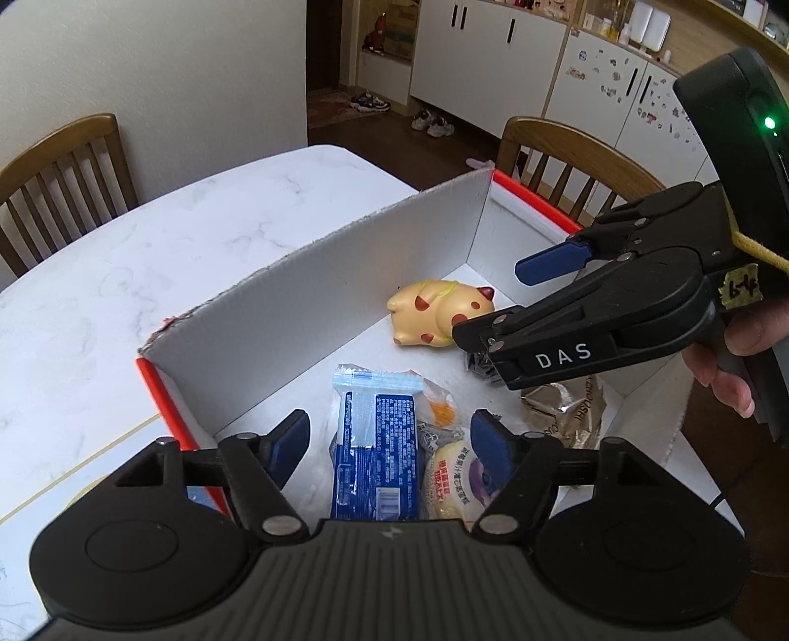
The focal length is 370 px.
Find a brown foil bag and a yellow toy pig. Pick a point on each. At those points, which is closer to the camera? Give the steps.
Brown foil bag: at (566, 414), depth ~ 21.6 cm
Yellow toy pig: at (437, 318), depth ~ 25.1 cm
Comparison: 21.6 < 25.1
Closer: brown foil bag
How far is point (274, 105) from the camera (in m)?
0.96
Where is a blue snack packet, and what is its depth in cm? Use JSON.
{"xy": [376, 458], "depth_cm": 17.4}
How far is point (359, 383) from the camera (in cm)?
19.6
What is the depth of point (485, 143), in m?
2.07
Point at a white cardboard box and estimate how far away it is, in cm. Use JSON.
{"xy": [306, 301], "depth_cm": 21.6}
